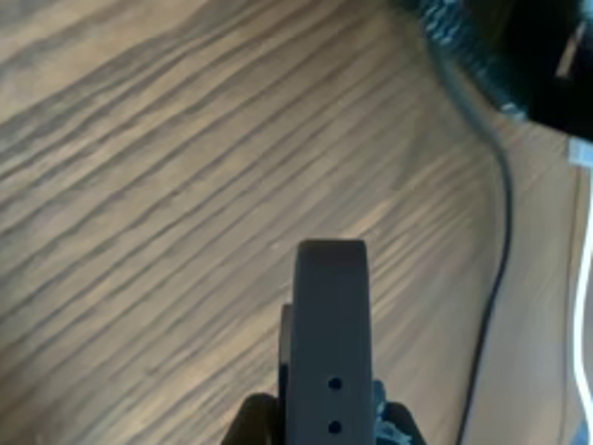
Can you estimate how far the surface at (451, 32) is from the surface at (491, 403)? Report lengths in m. about 0.308 metres
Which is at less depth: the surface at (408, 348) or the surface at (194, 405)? the surface at (194, 405)
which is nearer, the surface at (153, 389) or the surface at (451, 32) the surface at (153, 389)
